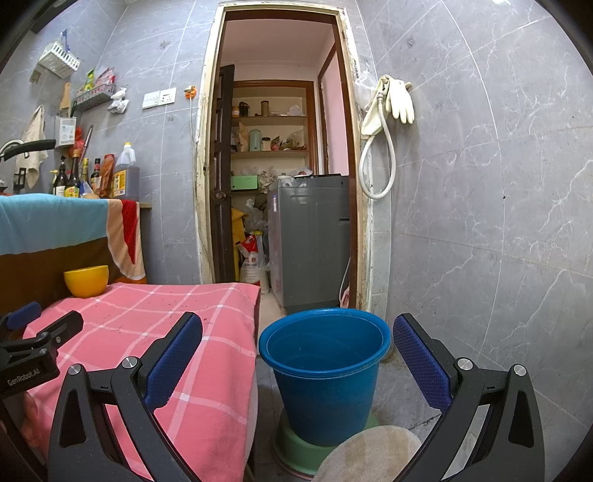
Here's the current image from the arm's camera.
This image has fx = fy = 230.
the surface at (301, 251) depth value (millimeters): 1271
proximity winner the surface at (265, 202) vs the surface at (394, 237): surface at (394, 237)
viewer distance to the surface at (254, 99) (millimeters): 1958
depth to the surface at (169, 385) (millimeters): 64
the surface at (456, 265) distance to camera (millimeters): 561
